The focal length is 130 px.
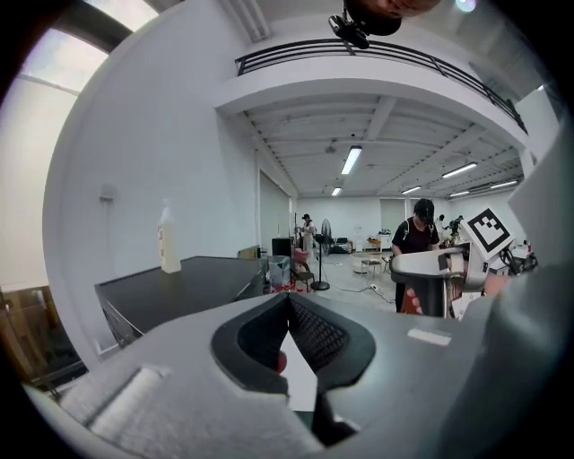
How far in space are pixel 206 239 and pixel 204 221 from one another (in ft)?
0.562

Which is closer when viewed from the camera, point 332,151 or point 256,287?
point 256,287

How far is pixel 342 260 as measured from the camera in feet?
14.329

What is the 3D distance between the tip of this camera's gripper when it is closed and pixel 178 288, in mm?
414

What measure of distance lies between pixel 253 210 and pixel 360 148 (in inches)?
80.75

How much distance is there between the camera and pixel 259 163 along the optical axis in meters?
2.321

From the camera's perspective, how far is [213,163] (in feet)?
4.024

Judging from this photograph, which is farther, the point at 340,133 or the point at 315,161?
the point at 315,161

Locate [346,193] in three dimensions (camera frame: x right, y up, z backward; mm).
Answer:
(2262, 1337, -4738)

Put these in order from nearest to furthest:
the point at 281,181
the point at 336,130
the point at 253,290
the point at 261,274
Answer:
1. the point at 253,290
2. the point at 261,274
3. the point at 336,130
4. the point at 281,181

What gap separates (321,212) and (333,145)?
2740 mm

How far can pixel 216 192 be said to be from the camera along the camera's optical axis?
1306 mm

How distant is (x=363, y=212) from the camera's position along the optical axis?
14.807ft

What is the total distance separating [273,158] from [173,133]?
226.8 cm

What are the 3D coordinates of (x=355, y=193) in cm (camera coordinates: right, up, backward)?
(263.1, 135.5, -472.3)

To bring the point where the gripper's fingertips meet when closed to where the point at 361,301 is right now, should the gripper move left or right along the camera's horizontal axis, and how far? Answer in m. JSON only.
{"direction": "right", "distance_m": 1.283}

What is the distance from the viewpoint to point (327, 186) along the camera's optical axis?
14.643ft

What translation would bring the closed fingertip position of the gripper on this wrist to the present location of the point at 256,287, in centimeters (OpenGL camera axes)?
(-11.2, -15.5, -34.4)

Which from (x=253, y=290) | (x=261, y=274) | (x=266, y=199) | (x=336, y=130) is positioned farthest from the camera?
(x=266, y=199)

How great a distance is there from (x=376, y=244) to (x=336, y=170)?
307.8cm

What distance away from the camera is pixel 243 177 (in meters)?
1.843

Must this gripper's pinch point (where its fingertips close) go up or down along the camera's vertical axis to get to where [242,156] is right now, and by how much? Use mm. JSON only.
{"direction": "up", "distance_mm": 1108}

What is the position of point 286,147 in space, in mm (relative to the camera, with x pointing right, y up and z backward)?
(9, 1660, -2517)

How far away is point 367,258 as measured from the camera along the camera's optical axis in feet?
9.569

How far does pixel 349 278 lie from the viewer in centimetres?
294.4

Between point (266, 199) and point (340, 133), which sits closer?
point (340, 133)

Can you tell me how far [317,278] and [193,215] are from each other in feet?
9.186
